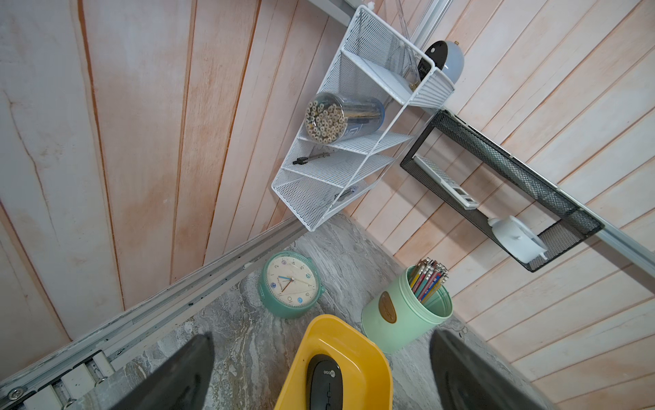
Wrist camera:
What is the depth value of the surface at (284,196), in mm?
450 mm
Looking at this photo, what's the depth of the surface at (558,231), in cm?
44.4 cm
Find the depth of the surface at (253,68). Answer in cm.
27.6 cm
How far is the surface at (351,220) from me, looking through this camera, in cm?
72.8 cm
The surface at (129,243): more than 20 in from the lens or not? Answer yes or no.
No
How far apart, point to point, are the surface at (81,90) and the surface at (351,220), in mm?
632 mm
